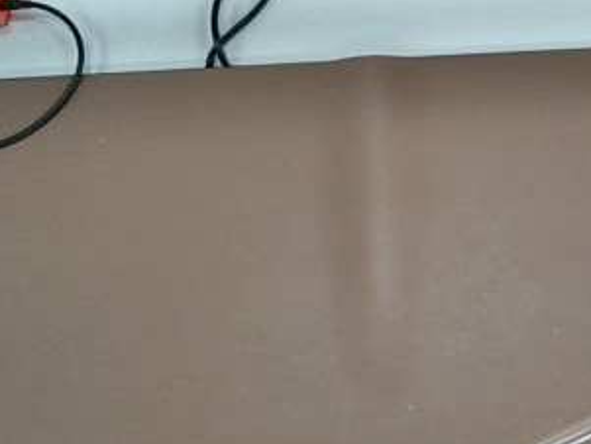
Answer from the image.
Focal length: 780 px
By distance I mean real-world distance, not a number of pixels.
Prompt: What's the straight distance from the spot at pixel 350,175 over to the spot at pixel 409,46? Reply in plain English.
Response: Just about 127 millimeters.

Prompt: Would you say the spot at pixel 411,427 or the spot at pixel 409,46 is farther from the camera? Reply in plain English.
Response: That would be the spot at pixel 409,46.

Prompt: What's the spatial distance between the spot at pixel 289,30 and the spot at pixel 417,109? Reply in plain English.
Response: ~127 millimeters

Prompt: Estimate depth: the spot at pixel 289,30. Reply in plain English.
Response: Maybe 662 millimeters.

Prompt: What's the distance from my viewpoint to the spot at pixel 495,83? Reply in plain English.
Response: The depth is 637 millimeters.

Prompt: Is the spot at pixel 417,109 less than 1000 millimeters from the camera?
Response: yes

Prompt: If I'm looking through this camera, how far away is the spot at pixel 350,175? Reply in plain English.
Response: The camera is 625 millimeters from the spot at pixel 350,175.

